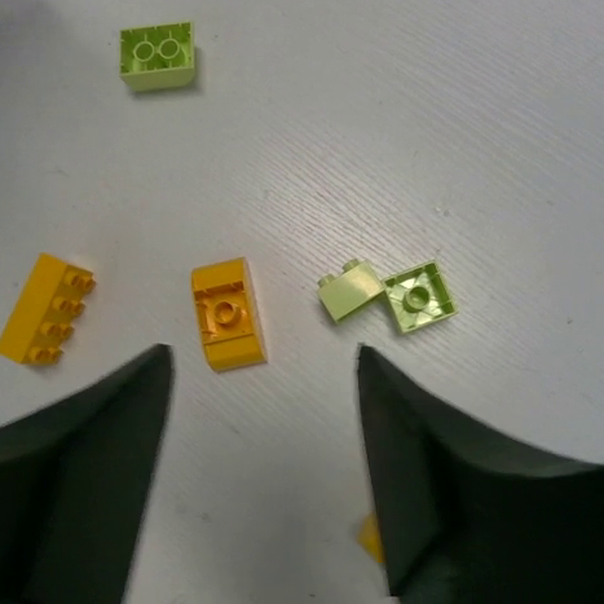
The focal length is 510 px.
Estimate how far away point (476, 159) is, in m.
0.300
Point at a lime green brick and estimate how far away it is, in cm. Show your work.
Location: (157, 53)
Endpoints: (120, 61), (195, 53)
Span in the image = sqrt((195 - 120)^2 + (61 - 53)^2) = 75 px
True span: about 4.9 cm
Depth = focal length * true span / span in the image = 510 * 4.9 / 75 = 33.3 cm
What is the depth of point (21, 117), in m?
0.342
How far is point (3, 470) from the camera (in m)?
0.060
